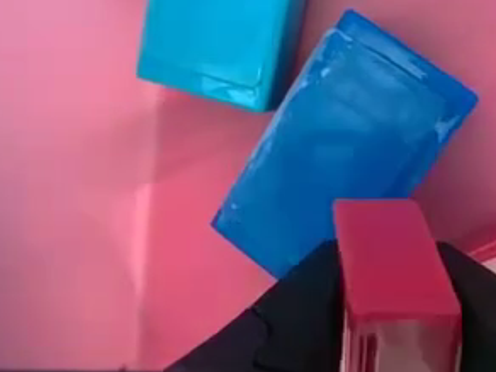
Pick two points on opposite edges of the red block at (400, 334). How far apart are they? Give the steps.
True span: about 1.7 cm
Opposite edges: (344, 333), (461, 337)
Span in pixels = sqrt((461 - 344)^2 + (337 - 333)^2) = 117 px
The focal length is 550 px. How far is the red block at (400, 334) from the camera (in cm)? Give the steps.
Depth = focal length * true span / span in pixels = 550 * 1.7 / 117 = 8.0 cm
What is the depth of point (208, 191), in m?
0.153
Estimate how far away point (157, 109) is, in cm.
15.2
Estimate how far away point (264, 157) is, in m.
0.125
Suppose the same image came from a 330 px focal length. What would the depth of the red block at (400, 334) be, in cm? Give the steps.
Depth = focal length * true span / span in pixels = 330 * 1.7 / 117 = 4.8 cm
